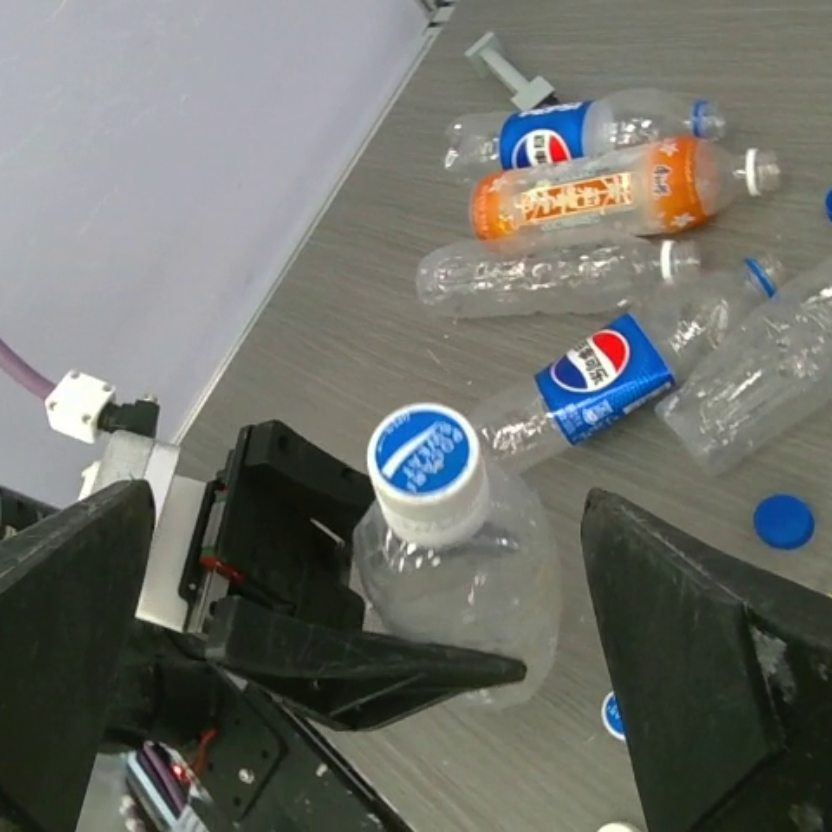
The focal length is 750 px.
1. If you rotated the image a half turn, which side of the blue-topped cap located at (784, 515) would the blue-and-white bottle cap located at (425, 458) be on, left or right?
right
2. Would light from a torch held at the blue-topped cap located at (784, 515) have to travel left or right across the picture to reach the blue-and-white bottle cap located at (425, 458)?
left
3. A laser rangefinder at the camera fires one pulse that strikes both the blue-and-white bottle cap located at (425, 458) and the blue-topped cap located at (784, 515). Does the reflection off the blue-and-white bottle cap located at (425, 458) come back earlier?
yes
4. For which would a laser rangefinder at the camera measure a shorter light flight time: the blue-and-white bottle cap located at (425, 458) or the blue-topped cap located at (784, 515)?
the blue-and-white bottle cap
